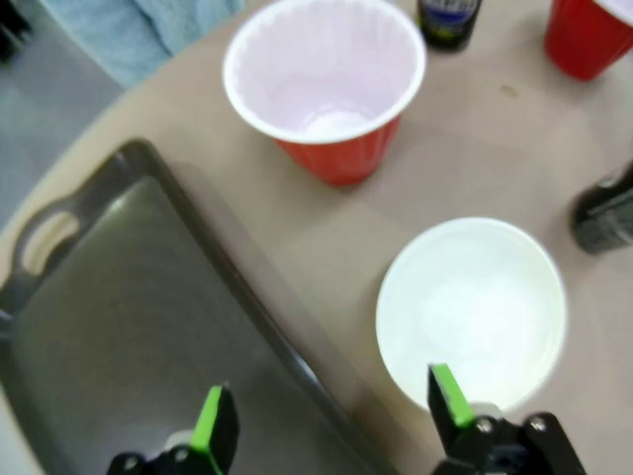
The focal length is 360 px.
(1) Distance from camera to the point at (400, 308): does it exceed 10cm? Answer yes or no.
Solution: Yes.
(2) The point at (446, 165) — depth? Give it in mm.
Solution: 240mm.
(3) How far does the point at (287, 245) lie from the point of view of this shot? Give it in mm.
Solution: 244mm.
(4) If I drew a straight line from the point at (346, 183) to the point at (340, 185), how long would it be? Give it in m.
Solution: 0.007m.
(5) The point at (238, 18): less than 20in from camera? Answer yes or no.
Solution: Yes.
